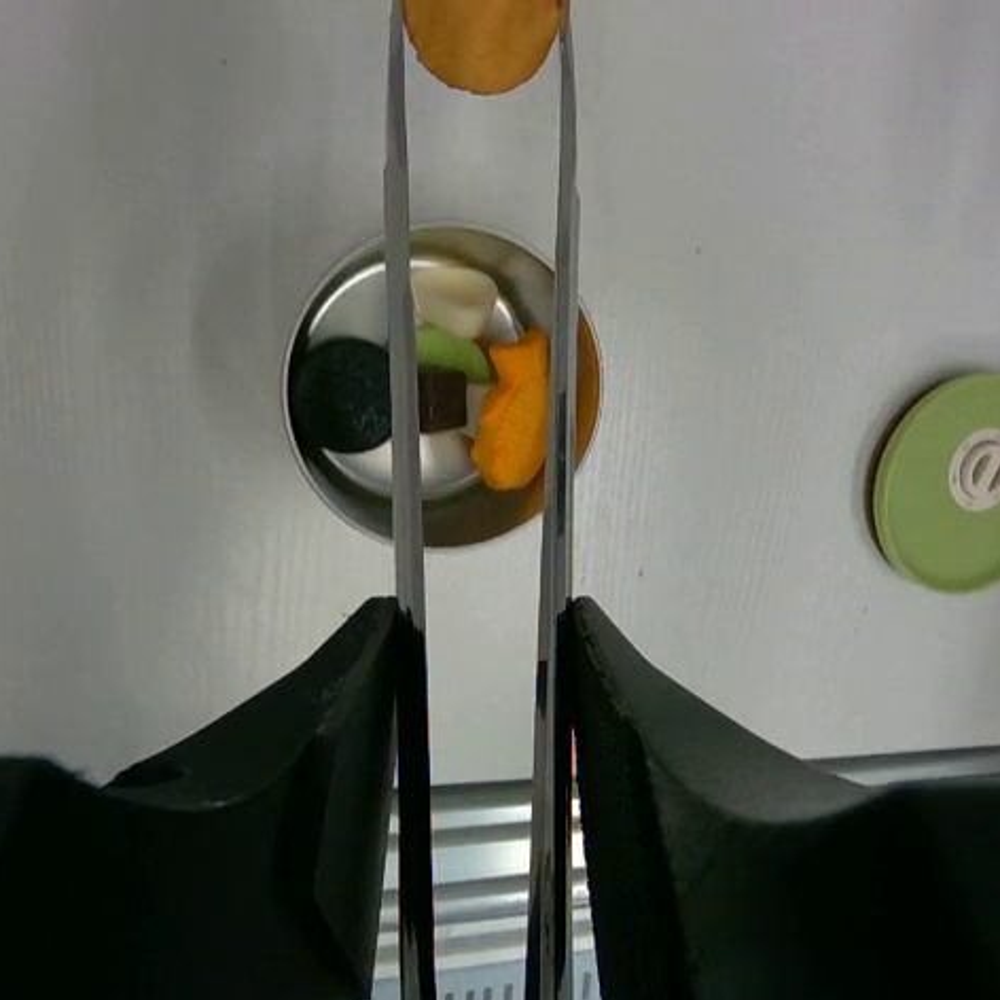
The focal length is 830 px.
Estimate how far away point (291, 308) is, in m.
0.331
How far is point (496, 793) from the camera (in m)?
0.404
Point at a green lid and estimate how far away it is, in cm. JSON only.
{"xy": [969, 481], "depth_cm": 42.2}
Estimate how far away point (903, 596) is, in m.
0.442
